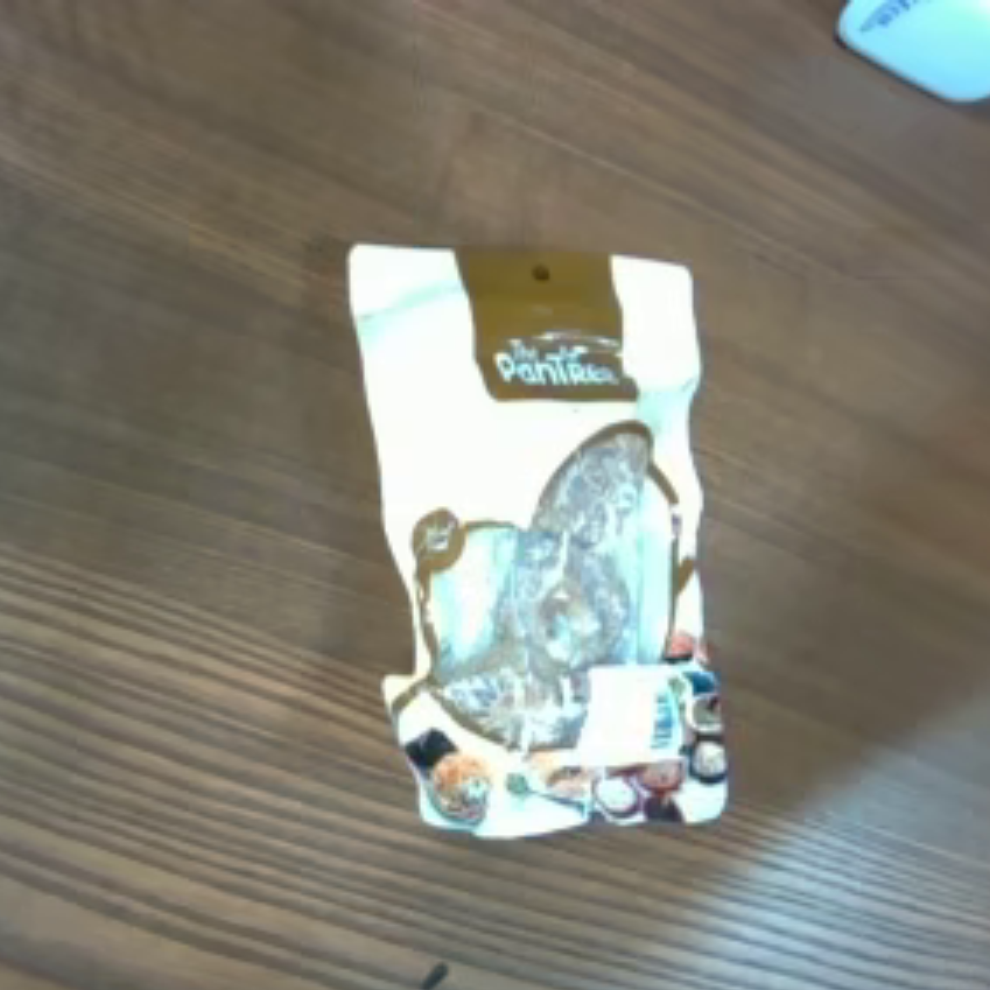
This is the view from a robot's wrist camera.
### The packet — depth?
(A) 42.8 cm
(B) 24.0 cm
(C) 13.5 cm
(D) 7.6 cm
A

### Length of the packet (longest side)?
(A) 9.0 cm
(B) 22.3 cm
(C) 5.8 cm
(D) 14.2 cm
B

